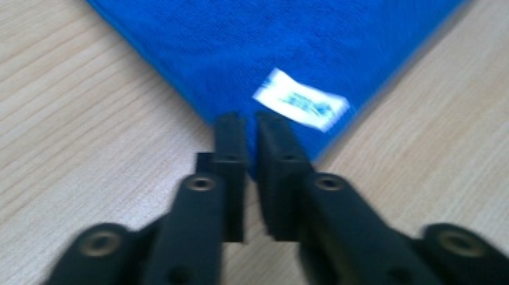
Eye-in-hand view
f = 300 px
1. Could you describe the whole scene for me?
A bright blue cloth with a small white tag near its corner lies on a pale, wood-grained surface. The dark jaws of a gripper reach up from the bottom of the view, with their tips together at the cloth's corner.
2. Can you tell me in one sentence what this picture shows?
A black two-fingered gripper is positioned at the corner of a blue cloth lying on a light wooden surface.
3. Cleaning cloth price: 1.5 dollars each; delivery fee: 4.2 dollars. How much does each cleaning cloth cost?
1.5 dollars
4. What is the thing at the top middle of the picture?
A blue cloth
